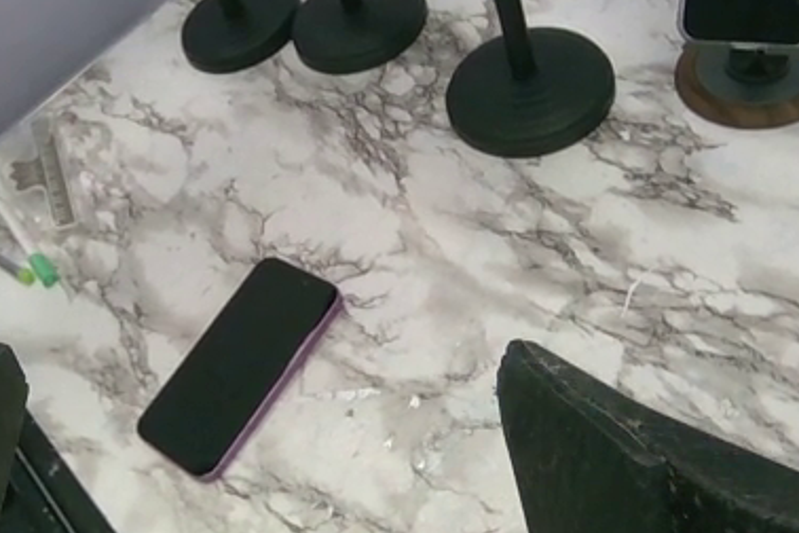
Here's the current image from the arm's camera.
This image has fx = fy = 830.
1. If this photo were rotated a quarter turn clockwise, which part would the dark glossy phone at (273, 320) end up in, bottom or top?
Top
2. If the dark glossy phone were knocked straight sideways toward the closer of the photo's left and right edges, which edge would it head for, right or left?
Left
